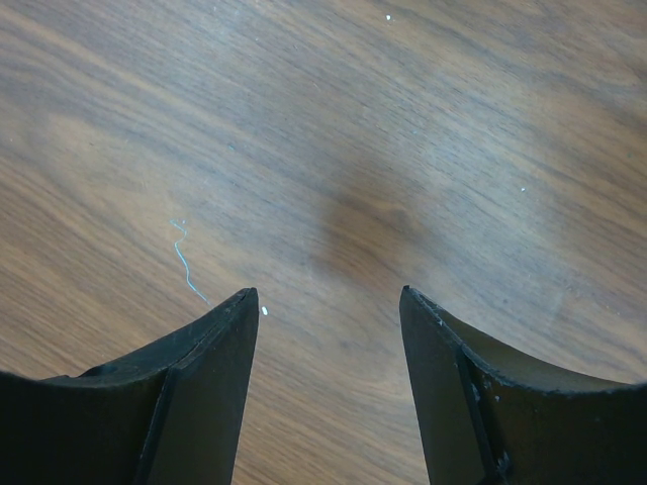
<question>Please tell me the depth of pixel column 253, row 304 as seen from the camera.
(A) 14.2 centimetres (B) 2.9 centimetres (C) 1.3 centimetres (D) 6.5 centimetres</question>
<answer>(A) 14.2 centimetres</answer>
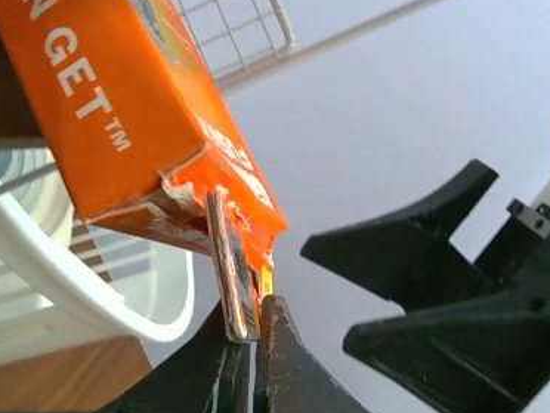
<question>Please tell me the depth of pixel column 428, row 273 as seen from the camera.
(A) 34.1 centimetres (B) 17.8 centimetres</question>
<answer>(A) 34.1 centimetres</answer>
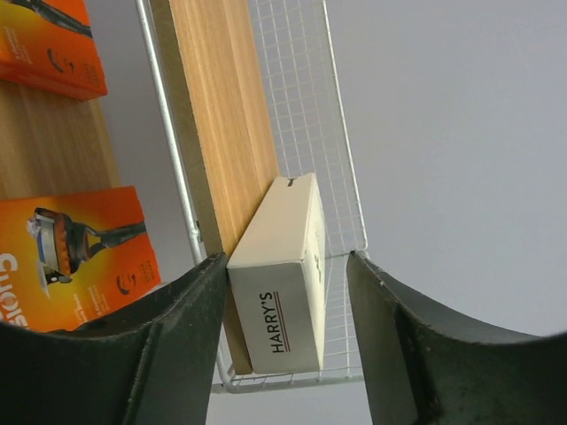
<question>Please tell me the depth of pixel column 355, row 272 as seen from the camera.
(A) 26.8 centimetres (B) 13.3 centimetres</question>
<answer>(B) 13.3 centimetres</answer>
